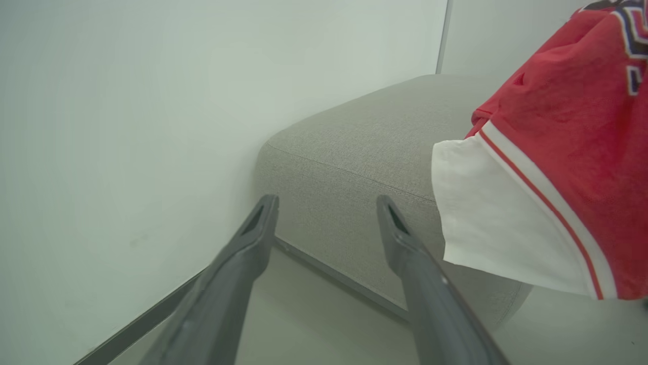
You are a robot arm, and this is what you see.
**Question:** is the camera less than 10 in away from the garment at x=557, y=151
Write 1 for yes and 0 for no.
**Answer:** 1

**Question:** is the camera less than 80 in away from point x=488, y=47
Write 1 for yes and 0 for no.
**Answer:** 1

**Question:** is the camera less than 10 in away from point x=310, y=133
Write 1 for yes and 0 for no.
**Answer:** 0

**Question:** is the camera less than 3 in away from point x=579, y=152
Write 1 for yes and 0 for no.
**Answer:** 0

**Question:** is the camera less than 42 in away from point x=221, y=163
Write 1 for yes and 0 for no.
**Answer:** 1

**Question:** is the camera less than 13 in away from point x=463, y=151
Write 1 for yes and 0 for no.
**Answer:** 1

